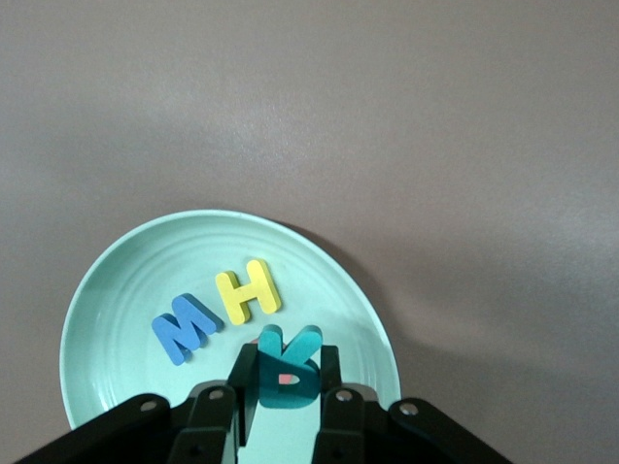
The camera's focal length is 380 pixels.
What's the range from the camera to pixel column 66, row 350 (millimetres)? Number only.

224

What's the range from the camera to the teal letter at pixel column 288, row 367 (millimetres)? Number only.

150

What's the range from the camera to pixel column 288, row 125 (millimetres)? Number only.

214

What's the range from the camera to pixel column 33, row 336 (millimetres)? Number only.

260

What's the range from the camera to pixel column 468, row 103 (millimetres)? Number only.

195

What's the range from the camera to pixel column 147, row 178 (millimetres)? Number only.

233

